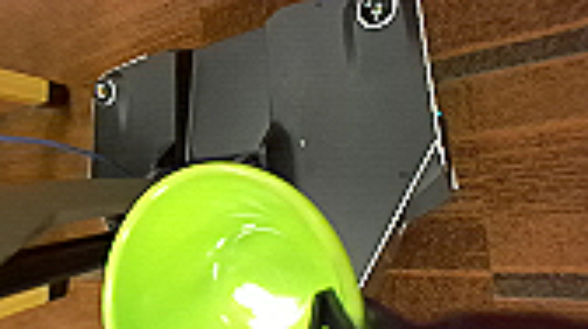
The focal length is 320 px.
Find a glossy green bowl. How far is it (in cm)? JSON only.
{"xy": [218, 253], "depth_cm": 16.5}
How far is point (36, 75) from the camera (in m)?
1.200
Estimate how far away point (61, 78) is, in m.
1.131
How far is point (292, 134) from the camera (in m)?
0.465
